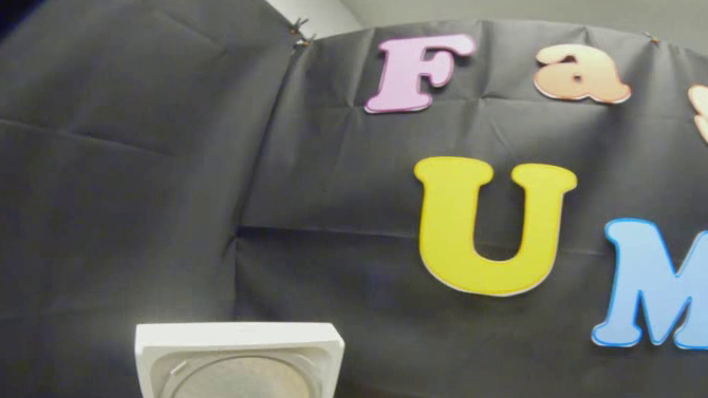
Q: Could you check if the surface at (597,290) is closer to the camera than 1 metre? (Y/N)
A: Y
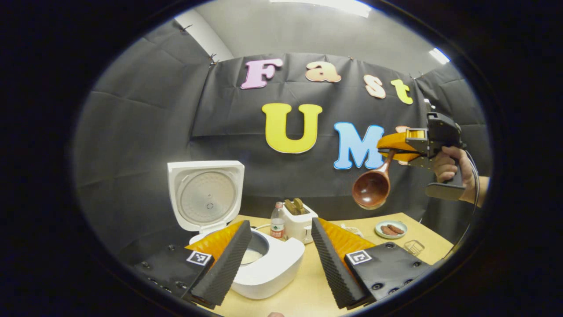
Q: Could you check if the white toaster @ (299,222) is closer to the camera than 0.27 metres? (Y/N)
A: N
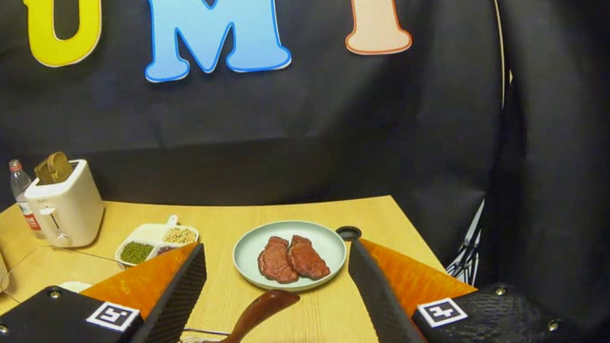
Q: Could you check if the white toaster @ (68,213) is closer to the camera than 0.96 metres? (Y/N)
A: Y
